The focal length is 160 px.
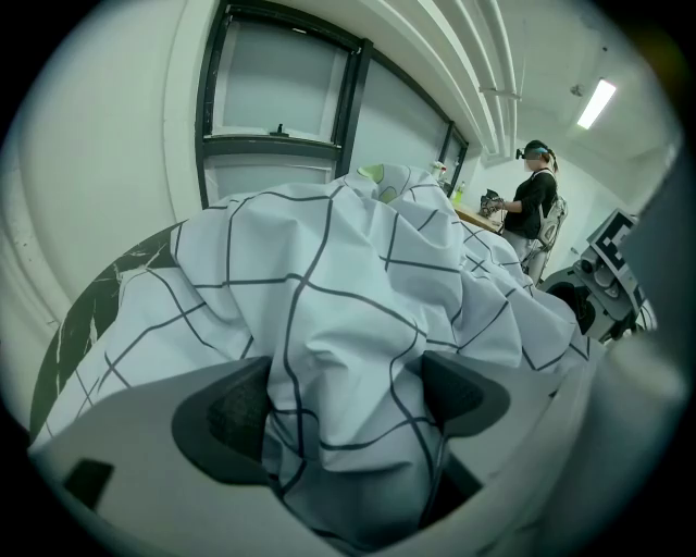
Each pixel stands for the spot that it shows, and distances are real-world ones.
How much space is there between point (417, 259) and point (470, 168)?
356.1 cm

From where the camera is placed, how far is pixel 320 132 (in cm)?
88.8

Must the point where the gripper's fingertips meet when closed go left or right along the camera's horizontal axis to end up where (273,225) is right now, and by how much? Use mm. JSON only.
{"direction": "left", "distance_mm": 55}

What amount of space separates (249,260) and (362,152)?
143.8 cm

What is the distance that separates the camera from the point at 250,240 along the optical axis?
9.7cm

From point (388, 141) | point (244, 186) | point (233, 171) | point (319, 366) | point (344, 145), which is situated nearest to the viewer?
point (319, 366)

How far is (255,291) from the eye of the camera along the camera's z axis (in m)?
0.090

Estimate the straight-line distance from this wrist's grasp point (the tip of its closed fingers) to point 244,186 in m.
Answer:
1.099

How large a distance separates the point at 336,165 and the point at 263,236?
1.251m

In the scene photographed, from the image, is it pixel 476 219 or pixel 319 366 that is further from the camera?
pixel 476 219

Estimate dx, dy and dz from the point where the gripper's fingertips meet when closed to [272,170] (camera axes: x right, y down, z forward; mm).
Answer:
(-465, -701, 746)

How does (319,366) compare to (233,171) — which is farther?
(233,171)

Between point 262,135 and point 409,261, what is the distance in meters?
1.081

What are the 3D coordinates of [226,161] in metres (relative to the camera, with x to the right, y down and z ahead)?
(-0.647, -0.616, 0.659)

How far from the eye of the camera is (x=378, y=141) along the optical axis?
1.156 metres

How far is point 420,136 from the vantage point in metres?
1.391

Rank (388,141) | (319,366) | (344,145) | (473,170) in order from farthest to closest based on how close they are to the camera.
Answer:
(473,170) → (388,141) → (344,145) → (319,366)

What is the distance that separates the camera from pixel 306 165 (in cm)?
96.5

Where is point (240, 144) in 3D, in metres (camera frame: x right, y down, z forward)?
(-0.552, -0.686, 0.628)

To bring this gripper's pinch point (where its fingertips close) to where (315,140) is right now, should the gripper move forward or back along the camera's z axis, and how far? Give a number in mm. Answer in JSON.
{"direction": "forward", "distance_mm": 772}

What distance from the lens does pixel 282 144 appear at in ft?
2.499

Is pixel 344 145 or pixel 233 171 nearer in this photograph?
pixel 233 171

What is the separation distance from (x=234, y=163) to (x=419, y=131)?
5.904ft

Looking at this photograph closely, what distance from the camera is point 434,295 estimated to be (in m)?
0.109

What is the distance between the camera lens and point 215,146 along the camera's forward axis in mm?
553

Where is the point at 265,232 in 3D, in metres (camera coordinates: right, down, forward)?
(-0.052, -0.028, 0.098)

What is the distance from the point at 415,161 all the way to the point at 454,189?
1545 millimetres
